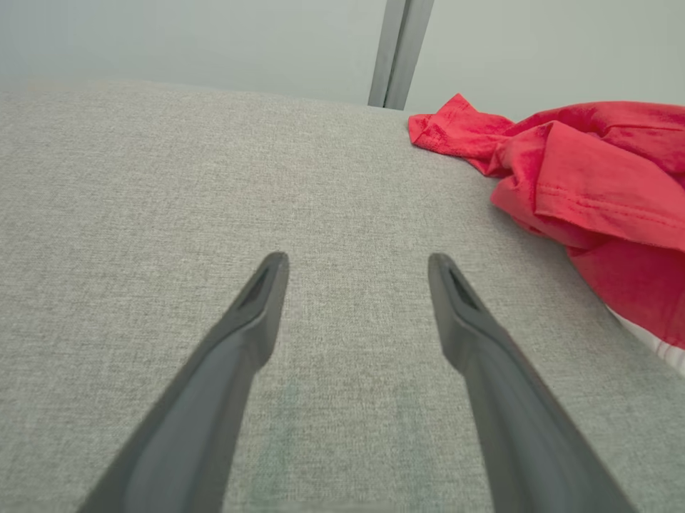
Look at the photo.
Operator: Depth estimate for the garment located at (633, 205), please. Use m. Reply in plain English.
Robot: The garment located at (633, 205) is at a depth of 0.168 m.
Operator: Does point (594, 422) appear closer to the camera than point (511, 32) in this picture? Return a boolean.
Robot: true
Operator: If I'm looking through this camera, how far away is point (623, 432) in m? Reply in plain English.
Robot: From the lens, point (623, 432) is about 0.155 m away.
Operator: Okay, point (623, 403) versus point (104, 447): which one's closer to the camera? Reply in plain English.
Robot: In this photo, of point (623, 403) and point (104, 447), the one closer to the camera is point (104, 447).
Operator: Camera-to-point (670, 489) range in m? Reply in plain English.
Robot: Point (670, 489) is at a depth of 0.143 m.
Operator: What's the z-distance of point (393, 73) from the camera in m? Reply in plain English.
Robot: Along the camera's viewing axis, point (393, 73) is 0.634 m out.
